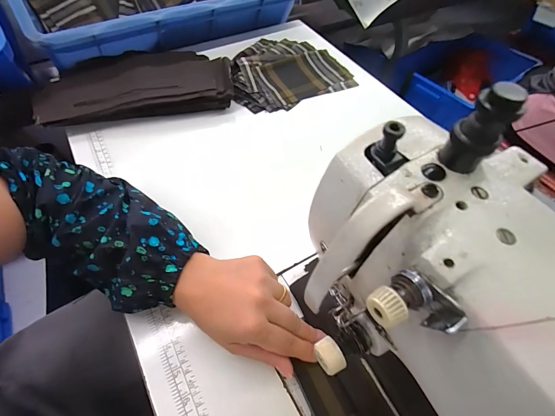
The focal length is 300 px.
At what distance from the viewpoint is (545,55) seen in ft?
4.603

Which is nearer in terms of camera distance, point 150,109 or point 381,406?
point 381,406

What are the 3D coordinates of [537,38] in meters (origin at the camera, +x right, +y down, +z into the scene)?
(1.214, -0.794, 1.391)

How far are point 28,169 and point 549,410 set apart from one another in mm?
395

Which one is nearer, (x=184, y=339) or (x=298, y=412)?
(x=298, y=412)

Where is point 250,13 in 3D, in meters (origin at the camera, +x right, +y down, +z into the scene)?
(-0.056, -0.409, 0.628)

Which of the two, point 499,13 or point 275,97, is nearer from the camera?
point 275,97

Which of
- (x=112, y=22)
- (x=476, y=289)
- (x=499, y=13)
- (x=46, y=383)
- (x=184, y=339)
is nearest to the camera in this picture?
(x=476, y=289)

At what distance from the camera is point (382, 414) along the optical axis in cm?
27.2

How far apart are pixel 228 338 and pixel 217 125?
34.7 cm

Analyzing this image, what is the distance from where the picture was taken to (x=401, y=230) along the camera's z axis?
134mm

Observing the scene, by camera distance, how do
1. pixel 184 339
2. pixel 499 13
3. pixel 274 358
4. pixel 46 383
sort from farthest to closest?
pixel 499 13
pixel 46 383
pixel 184 339
pixel 274 358

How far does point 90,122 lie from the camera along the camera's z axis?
0.458 metres

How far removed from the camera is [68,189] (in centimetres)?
30.3

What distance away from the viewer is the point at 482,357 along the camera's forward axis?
0.114m

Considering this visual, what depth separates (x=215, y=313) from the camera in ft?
0.865

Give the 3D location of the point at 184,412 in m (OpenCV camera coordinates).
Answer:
(-0.083, 0.184, 0.267)

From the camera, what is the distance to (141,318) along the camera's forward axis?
1.021ft

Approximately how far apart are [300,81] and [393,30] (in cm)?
103.6

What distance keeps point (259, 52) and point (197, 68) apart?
0.125m

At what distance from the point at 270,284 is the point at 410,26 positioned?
1.354 m

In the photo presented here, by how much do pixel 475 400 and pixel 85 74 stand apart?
25.68 inches

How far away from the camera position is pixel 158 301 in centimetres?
28.7
